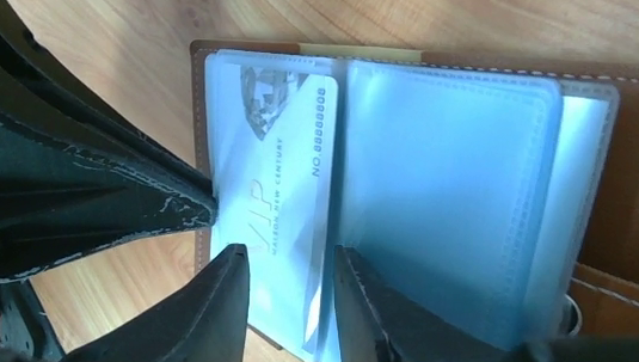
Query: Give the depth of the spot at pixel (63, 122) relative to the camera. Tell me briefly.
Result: Maybe 145 mm.
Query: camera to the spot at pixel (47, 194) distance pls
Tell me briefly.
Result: Approximately 157 mm.
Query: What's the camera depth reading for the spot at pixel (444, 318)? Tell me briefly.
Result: I'd say 120 mm.
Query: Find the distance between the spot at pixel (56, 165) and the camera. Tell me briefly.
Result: 152 mm from the camera.
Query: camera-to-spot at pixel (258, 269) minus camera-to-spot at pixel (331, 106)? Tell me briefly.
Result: The spot at pixel (258, 269) sits 36 mm further back.
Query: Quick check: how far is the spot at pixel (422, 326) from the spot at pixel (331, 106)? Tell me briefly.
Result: Around 69 mm, point to point.
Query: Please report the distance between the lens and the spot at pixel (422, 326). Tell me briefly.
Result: Approximately 85 mm.
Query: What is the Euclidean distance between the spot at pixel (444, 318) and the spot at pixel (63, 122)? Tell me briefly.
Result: It comes to 117 mm.
